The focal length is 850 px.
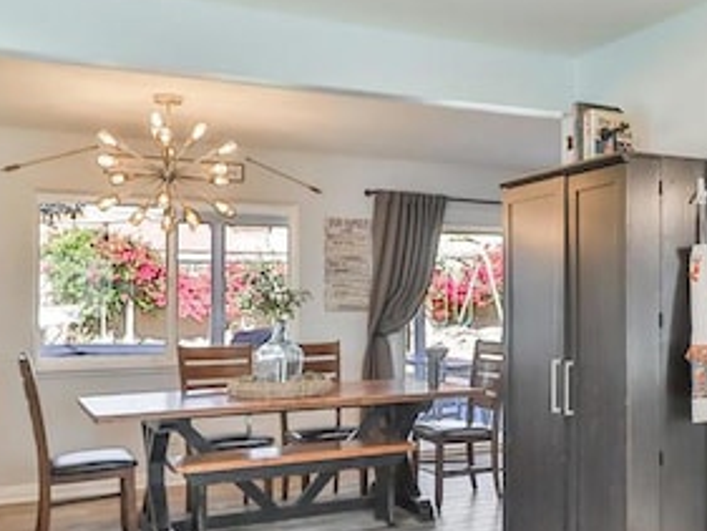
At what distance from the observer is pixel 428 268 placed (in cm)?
713

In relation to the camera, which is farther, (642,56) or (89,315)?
(89,315)

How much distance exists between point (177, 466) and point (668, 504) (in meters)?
2.78

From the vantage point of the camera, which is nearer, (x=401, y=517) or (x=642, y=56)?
(x=642, y=56)

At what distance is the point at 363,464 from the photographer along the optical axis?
515 cm

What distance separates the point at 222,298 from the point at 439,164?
211 cm

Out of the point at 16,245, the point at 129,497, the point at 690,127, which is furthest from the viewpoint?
the point at 16,245

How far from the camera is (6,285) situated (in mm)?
6254

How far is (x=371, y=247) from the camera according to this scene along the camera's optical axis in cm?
708

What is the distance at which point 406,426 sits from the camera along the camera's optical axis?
5430 millimetres

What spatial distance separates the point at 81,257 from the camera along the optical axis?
6.48 meters

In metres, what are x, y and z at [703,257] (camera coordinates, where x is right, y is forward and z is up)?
(1.32, 3.10, 0.03)

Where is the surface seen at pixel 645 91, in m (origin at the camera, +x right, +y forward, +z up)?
(1.27, 3.66, 0.75)

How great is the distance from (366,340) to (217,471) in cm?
249

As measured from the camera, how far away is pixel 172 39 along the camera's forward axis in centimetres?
348

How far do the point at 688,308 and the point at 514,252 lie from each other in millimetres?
882

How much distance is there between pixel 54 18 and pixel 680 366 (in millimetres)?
2626

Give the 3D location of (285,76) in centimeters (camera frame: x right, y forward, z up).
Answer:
(-25, 360, 74)

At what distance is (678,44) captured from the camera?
3.48 m

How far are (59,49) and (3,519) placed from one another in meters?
3.47

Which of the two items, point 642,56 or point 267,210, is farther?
point 267,210

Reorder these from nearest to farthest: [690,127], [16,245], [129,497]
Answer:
[690,127]
[129,497]
[16,245]

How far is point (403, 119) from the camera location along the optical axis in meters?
5.54
